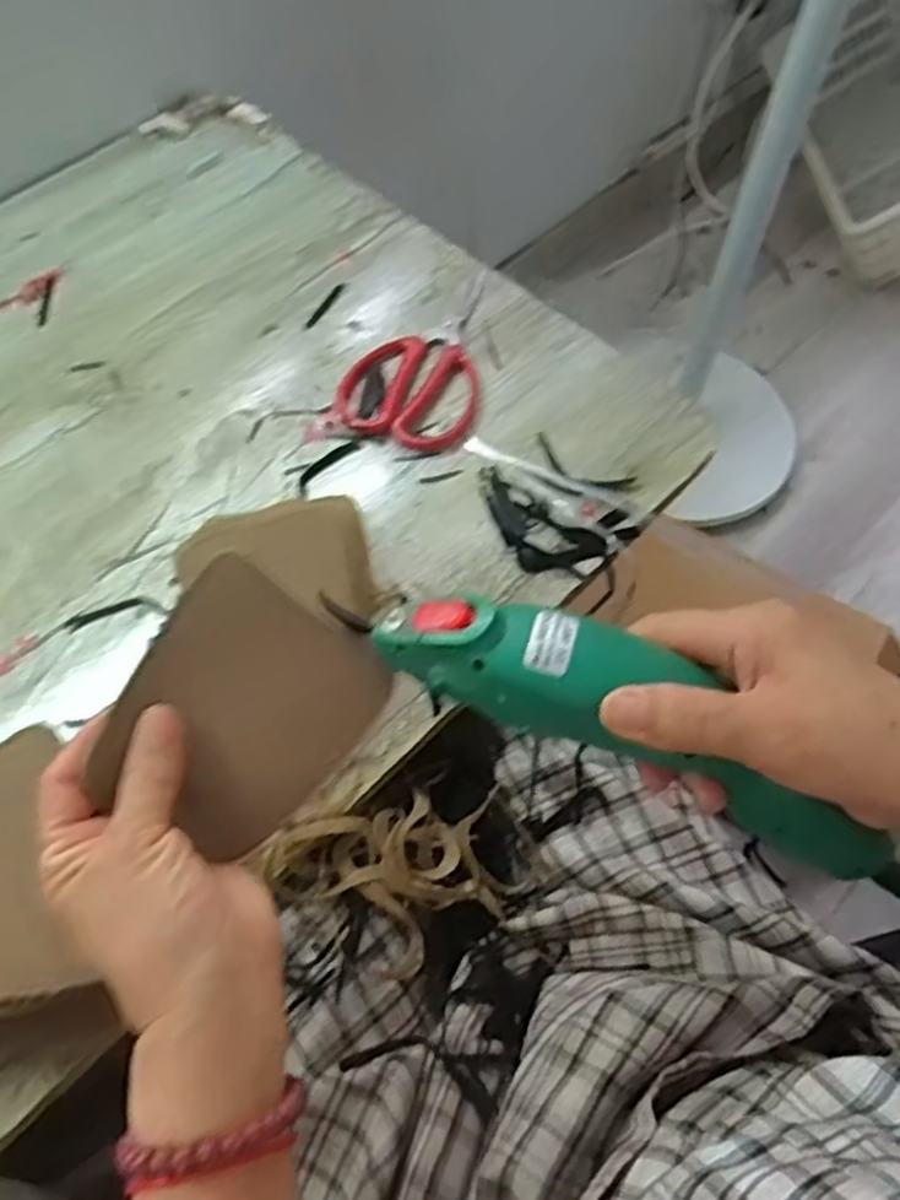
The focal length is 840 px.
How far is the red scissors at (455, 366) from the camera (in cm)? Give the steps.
Edges: (336, 389), (649, 515)
Actual size parallel to the image plane ≈ 23.6 cm
Size in pixels = √((649 - 336)² + (515 - 389)²) = 337 px
Depth = focal length · actual size / size in pixels = 840 · 23.6 / 337 = 58.8 cm
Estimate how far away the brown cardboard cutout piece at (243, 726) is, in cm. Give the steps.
Edges: (256, 567), (96, 814)
Actual size parallel to the image plane ≈ 11.6 cm
Size in pixels = √((256 - 96)² + (814 - 567)²) = 294 px
Depth = focal length · actual size / size in pixels = 840 · 11.6 / 294 = 33.1 cm
